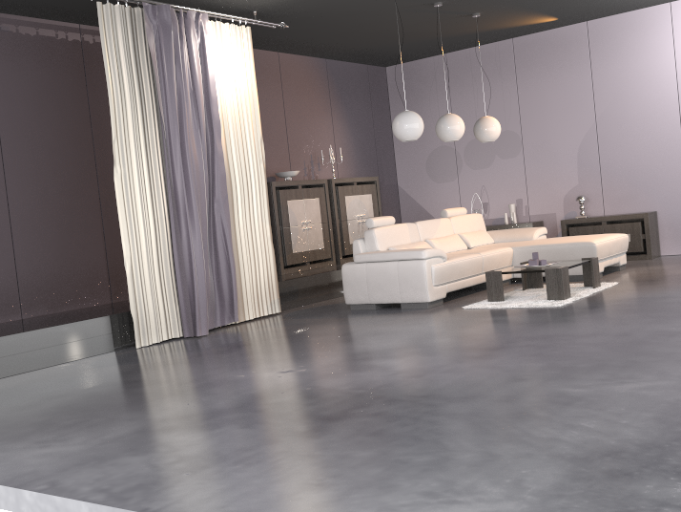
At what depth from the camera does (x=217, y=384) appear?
4992 millimetres

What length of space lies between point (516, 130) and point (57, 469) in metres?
9.05

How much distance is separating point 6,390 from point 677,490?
4.40 m

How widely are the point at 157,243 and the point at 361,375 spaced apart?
9.90 ft

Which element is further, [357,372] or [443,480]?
[357,372]

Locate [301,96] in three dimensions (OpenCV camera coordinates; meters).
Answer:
(-0.50, -2.03, 10.80)

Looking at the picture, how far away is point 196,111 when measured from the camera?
293 inches

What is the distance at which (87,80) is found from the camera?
8.07m

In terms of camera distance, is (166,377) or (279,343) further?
(279,343)

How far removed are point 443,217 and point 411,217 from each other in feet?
9.63

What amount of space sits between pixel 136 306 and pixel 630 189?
655cm

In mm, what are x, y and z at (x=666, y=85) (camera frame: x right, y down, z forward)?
(3898, -2039, 10252)

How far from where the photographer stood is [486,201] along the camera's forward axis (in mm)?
11748

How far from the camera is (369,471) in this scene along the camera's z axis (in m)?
3.03

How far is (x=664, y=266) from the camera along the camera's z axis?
9237 millimetres

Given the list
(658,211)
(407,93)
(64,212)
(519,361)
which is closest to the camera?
(519,361)

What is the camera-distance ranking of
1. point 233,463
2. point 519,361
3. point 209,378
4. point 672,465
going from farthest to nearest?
point 209,378 > point 519,361 > point 233,463 > point 672,465

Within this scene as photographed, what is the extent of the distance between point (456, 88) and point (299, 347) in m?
6.74

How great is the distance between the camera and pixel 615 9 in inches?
400

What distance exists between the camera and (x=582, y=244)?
8554 mm

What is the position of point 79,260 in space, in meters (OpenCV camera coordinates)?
(-2.46, 0.04, 7.89)

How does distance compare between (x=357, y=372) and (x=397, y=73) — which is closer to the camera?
(x=357, y=372)

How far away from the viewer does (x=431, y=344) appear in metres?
5.66
